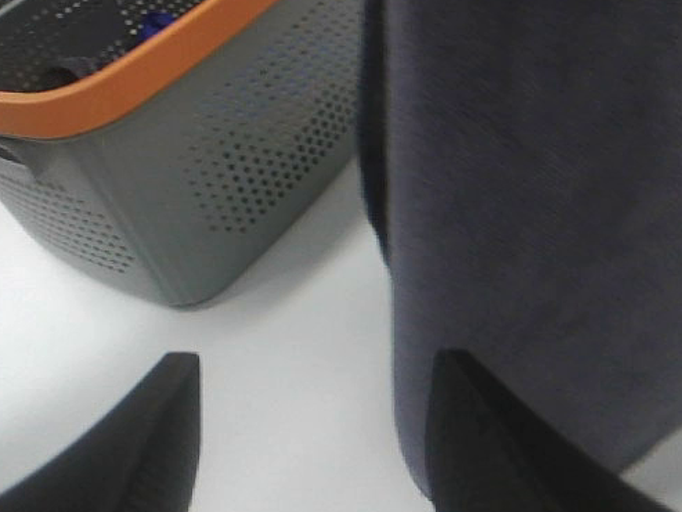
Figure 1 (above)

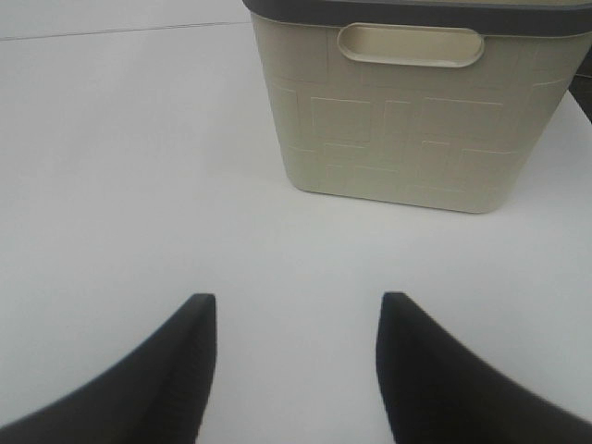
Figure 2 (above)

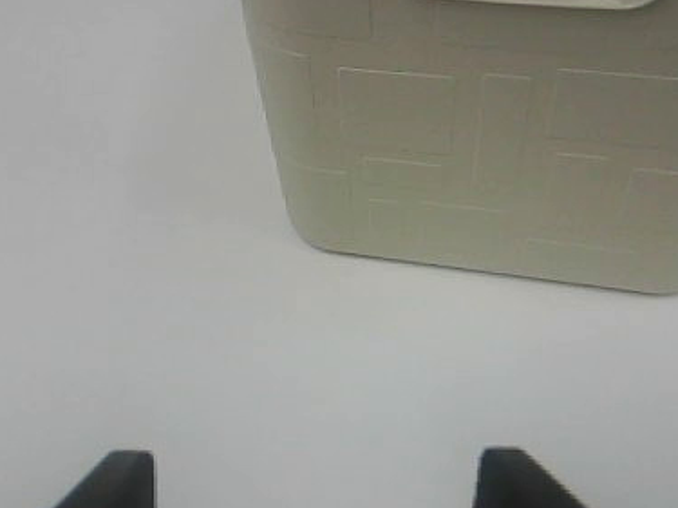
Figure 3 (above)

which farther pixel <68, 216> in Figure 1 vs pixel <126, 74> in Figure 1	Pixel <68, 216> in Figure 1
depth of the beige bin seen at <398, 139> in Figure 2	382 mm
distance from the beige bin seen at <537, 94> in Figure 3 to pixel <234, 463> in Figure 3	202 mm
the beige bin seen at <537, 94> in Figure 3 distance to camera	357 mm
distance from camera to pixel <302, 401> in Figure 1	417 mm
